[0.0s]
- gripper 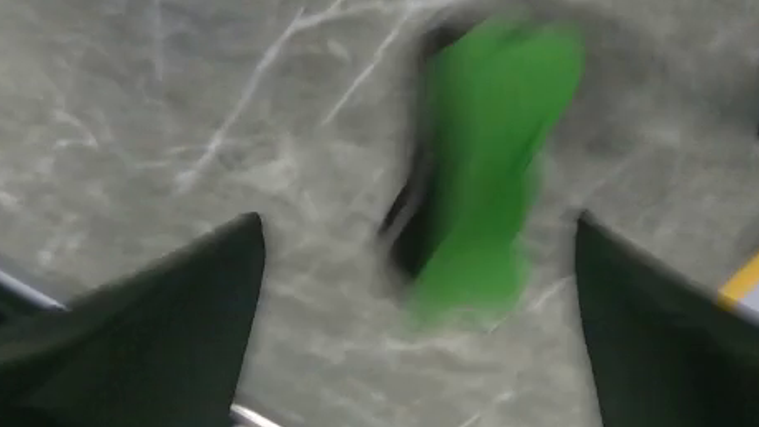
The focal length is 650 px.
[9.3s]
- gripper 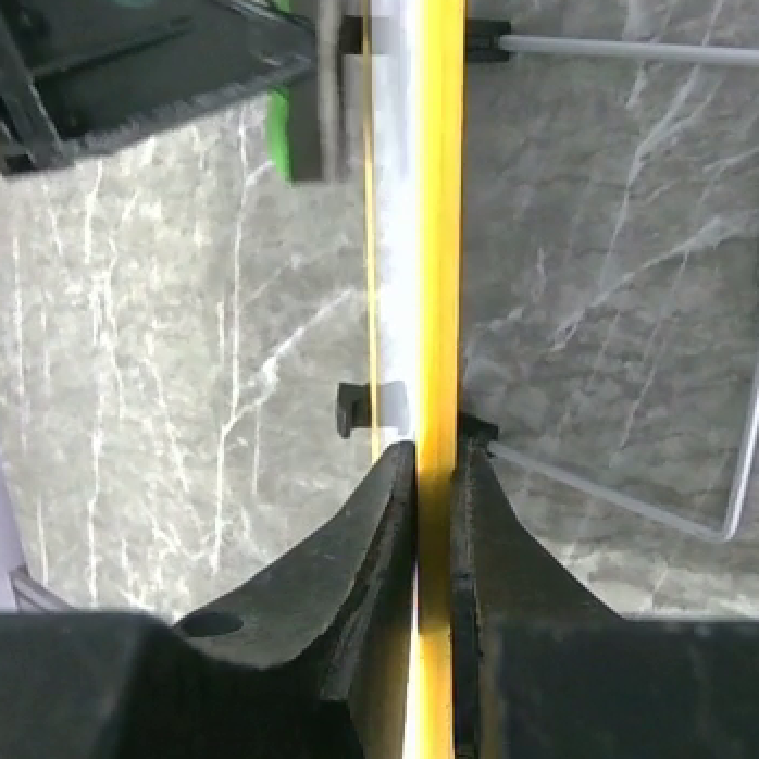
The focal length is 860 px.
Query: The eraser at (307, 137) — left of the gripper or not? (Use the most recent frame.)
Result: Yes.
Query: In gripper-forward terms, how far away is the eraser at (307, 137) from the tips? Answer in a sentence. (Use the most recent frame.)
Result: Measured along the approach axis, the fingertips are short of the eraser at (307, 137) by 14.2 centimetres.
